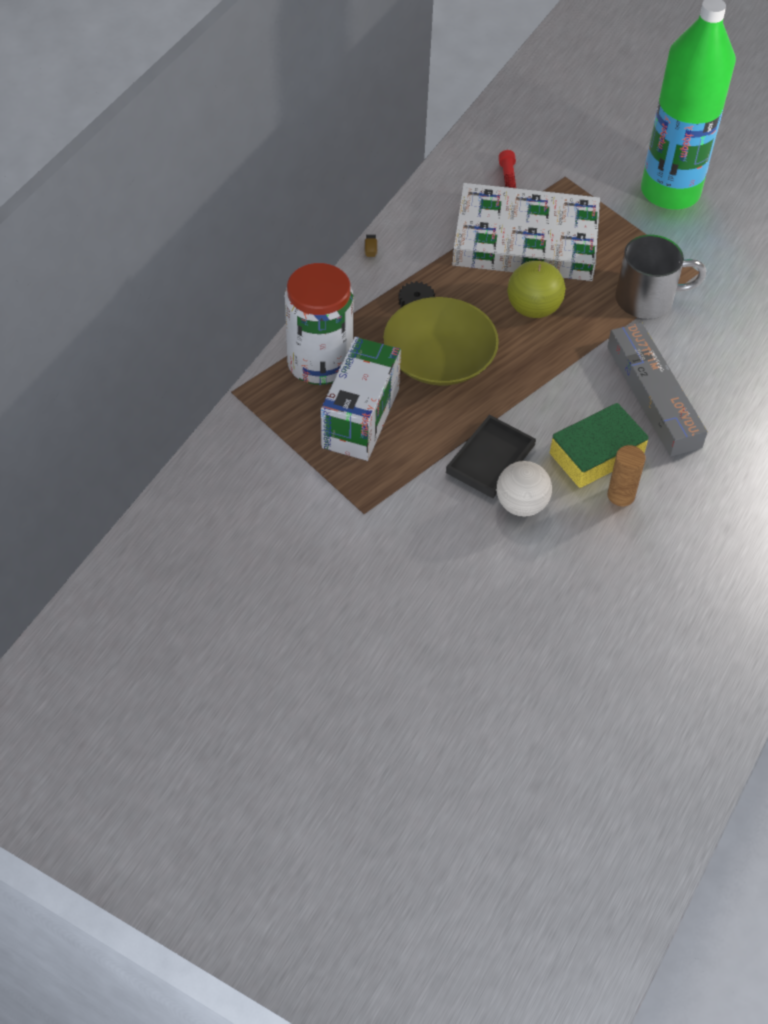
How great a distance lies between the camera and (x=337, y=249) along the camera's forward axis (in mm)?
2921

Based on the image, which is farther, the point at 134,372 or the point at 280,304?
the point at 280,304

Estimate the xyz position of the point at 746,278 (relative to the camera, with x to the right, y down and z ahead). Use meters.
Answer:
(0.502, -0.323, 2.071)

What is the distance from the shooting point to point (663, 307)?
2009mm

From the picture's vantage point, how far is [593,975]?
1.497 m

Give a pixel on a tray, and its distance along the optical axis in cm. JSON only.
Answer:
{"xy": [489, 455], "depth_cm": 187.3}

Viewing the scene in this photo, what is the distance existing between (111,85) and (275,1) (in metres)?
1.352

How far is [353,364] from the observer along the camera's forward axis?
1.856 meters

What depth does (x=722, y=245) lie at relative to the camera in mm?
2108

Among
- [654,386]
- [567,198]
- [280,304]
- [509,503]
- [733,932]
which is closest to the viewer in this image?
[509,503]

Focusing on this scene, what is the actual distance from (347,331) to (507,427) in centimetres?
23.5

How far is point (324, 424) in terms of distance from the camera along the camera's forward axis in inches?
72.32

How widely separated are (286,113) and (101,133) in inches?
20.88

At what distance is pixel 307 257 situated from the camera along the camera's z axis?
280.9cm

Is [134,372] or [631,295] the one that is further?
[134,372]

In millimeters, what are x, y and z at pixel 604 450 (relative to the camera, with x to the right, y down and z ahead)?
(271, -76, 1840)

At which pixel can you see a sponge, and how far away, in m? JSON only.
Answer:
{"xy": [595, 443], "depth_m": 1.846}

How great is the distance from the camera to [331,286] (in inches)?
72.45

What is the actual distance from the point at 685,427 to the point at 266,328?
3.660ft
